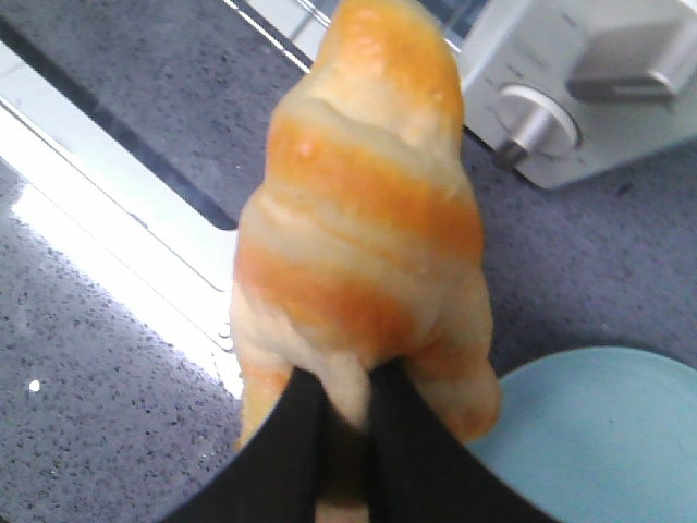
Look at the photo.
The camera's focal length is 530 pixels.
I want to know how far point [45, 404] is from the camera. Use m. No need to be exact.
0.26 m
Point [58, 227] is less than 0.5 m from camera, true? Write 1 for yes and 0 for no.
1
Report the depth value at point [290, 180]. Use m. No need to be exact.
0.10 m
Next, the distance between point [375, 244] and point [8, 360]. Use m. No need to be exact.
0.25 m
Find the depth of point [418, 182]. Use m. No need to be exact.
0.10 m
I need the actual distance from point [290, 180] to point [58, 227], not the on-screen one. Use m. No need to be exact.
0.21 m
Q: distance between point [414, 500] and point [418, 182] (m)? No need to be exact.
0.06 m
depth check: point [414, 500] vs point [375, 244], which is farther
point [375, 244]
